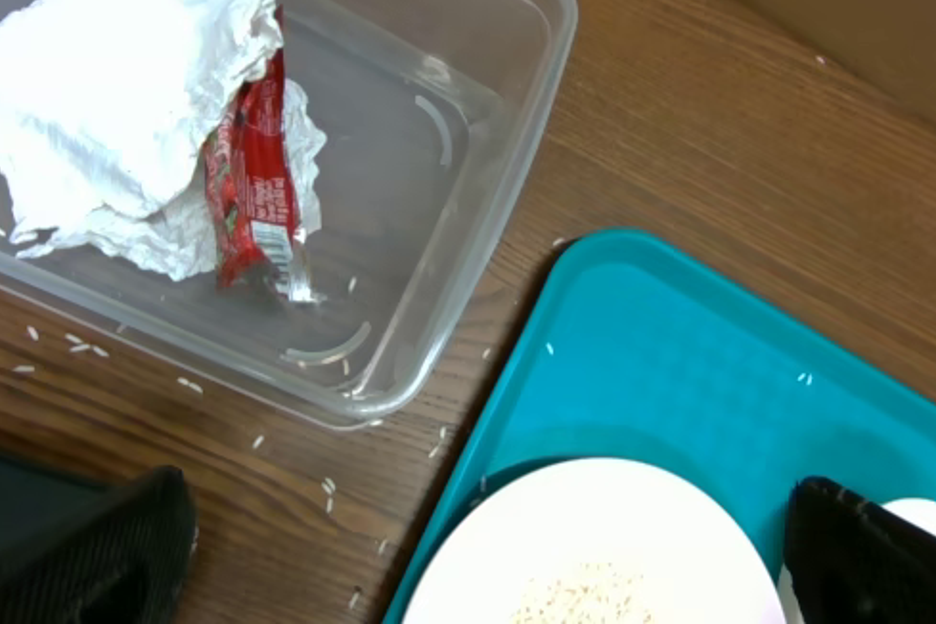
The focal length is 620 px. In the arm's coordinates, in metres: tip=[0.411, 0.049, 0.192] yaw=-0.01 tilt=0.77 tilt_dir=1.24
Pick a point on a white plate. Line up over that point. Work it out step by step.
White plate: pixel (607, 515)
Spot straight below the gripper: (360, 468)
Offset right in the image ~ 0.113 m
Offset up in the image ~ -0.021 m
Image right, in the arm's axes = (cos(yaw), sin(yaw)) = (cos(-0.01), sin(-0.01)) = (1.000, -0.010)
Image up, in the arm's axes = (-sin(yaw), cos(yaw)) = (0.010, 1.000)
Move = offset right * image right + offset up * image up = 0.113 * (1.000, -0.010) + (-0.021) * (0.010, 1.000) = (0.113, -0.022) m
Goal = tip + move = (0.411, 0.049) + (0.113, -0.022) = (0.524, 0.027) m
Length of the move = sqrt(0.113**2 + (-0.022)**2) = 0.115 m
Lined up already (within 0.02 m)? 0.115 >= 0.02, so no
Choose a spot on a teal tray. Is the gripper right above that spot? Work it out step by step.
Teal tray: pixel (670, 387)
Spot straight below the gripper: (360, 468)
Offset right in the image ~ 0.158 m
Offset up in the image ~ 0.042 m
Image right, in the arm's axes = (cos(yaw), sin(yaw)) = (cos(-0.01), sin(-0.01)) = (1.000, -0.010)
Image up, in the arm's axes = (-sin(yaw), cos(yaw)) = (0.010, 1.000)
Move = offset right * image right + offset up * image up = 0.158 * (1.000, -0.010) + 0.042 * (0.010, 1.000) = (0.158, 0.040) m
Goal = tip + move = (0.411, 0.049) + (0.158, 0.040) = (0.569, 0.089) m
Length of the move = sqrt(0.158**2 + 0.040**2) = 0.163 m
Lined up (within 0.02 m)? 0.163 >= 0.02, so no
